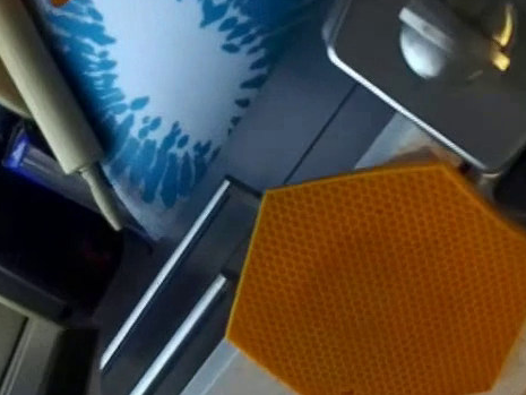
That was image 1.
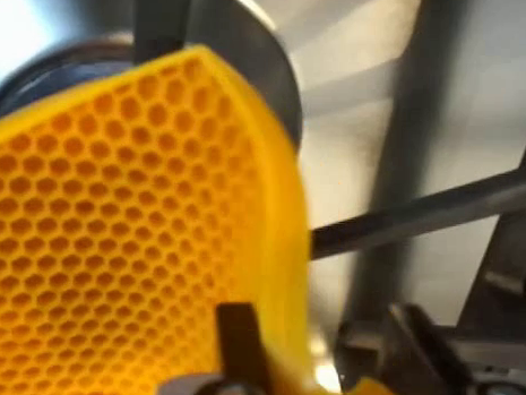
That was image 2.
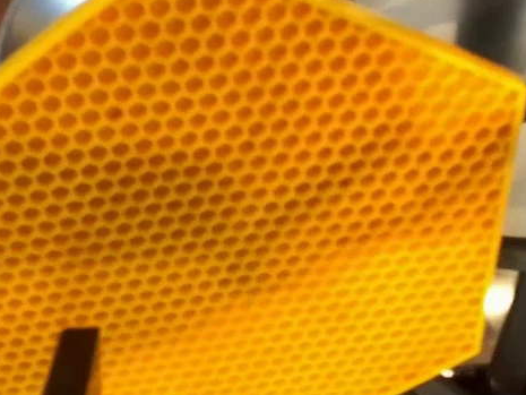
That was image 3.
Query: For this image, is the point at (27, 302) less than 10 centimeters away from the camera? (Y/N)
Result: N
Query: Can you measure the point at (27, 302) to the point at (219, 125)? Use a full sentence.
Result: distance from the point at (27, 302) to the point at (219, 125) is roughly 7.3 centimeters
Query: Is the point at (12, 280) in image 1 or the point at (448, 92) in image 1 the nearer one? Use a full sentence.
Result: Of the two, the point at (12, 280) in image 1 and the point at (448, 92) in image 1, the one nearest the camera is the point at (448, 92) in image 1.
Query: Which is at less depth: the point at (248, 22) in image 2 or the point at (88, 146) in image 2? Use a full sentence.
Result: Comparing the point at (248, 22) in image 2 and the point at (88, 146) in image 2, the smaller distance from the camera belongs to the point at (88, 146) in image 2.
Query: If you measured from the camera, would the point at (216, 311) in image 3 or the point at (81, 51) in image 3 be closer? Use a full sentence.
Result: Between the point at (216, 311) in image 3 and the point at (81, 51) in image 3, the one that comes first in depth is the point at (81, 51) in image 3.
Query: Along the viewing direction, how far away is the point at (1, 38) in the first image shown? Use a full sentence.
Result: Measured from the camera, the point at (1, 38) in the first image shown is 103.6 centimeters away.
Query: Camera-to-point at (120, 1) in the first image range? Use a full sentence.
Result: The z-distance from the camera to the point at (120, 1) in the first image is 98.8 centimeters.
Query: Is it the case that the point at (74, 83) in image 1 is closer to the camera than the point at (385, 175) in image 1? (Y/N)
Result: N
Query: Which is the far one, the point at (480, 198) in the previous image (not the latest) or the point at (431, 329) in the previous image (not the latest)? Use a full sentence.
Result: Ranking the point at (480, 198) in the previous image (not the latest) and the point at (431, 329) in the previous image (not the latest) by depth, the farther comes out as the point at (480, 198) in the previous image (not the latest).
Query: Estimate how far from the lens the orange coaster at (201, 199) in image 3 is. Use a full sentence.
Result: In camera coordinates, the orange coaster at (201, 199) in image 3 has a depth of 21.8 centimeters.
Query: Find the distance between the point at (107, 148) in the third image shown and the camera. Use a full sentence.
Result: The distance between the lens and the point at (107, 148) in the third image shown is 20.2 centimeters.
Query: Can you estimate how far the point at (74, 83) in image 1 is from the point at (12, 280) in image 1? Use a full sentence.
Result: The vector from the point at (12, 280) in image 1 to the point at (74, 83) in image 1 has a length of 29.3 centimeters.
